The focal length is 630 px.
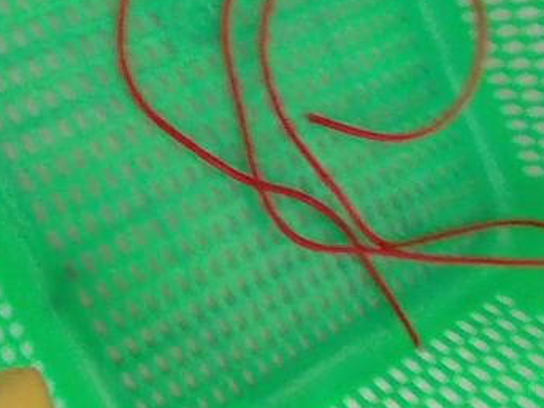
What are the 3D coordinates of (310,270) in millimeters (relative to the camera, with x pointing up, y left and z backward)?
(-27, -16, -253)

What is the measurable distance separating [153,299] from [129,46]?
93 millimetres

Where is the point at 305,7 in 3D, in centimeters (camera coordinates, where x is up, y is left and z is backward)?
(7.9, -1.4, -24.7)

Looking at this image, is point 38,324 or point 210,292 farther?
point 210,292

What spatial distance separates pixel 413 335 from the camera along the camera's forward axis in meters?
0.259

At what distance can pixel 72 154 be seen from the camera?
0.225 metres

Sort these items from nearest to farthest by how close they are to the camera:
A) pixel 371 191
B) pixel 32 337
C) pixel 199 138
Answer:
pixel 32 337, pixel 199 138, pixel 371 191

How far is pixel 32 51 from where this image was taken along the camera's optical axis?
8.65 inches

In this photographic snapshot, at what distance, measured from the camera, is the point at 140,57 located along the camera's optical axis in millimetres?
230

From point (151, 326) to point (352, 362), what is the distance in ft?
0.269

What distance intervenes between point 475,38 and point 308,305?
131mm

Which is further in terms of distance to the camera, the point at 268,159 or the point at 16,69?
the point at 268,159

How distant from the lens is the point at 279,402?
0.249 metres

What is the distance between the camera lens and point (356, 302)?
0.260 metres

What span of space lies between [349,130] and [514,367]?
0.109m

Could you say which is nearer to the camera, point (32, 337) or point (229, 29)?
point (32, 337)

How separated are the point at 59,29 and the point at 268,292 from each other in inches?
4.91

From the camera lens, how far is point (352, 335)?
0.260 m

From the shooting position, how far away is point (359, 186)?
0.844 ft

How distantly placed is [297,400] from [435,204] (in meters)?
0.100

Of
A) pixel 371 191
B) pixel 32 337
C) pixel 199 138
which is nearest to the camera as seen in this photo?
pixel 32 337

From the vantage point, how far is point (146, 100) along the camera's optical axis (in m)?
0.231

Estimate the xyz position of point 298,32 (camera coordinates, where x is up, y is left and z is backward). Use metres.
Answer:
(0.069, -0.011, -0.247)
